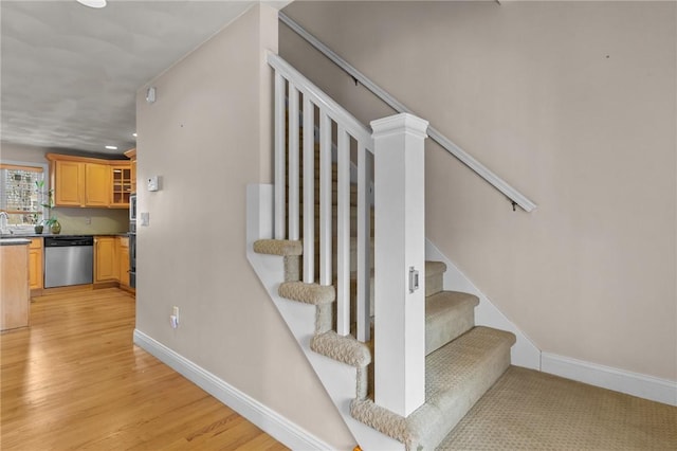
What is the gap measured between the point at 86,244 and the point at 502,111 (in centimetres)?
644

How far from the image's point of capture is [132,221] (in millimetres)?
5199

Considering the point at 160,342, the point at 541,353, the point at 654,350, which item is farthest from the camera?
the point at 160,342

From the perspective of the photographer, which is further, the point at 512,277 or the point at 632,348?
the point at 512,277

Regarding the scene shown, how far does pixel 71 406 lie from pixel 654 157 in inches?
137

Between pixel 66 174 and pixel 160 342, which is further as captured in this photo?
pixel 66 174

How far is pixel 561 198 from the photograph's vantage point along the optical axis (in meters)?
2.02

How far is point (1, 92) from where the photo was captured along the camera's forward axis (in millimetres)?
3256

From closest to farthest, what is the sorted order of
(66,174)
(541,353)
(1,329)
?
(541,353), (1,329), (66,174)

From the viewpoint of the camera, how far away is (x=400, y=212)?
1.31 m

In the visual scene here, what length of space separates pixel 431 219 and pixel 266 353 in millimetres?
1394

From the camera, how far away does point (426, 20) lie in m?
2.55

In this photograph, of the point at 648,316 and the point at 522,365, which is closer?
the point at 648,316

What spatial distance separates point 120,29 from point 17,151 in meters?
5.08

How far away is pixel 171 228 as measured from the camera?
2727mm

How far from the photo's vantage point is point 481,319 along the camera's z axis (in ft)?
7.56

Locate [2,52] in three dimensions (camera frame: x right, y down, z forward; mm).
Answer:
(-2309, -1189, 2492)

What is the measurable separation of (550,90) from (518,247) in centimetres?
90

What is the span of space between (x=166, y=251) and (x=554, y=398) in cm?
268

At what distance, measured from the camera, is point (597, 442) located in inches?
57.9

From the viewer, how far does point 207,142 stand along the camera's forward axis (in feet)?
7.71

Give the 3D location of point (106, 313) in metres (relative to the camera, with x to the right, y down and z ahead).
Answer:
(-2.77, 1.05, 4.32)

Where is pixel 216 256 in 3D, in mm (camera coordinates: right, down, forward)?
(-768, 196, 2277)
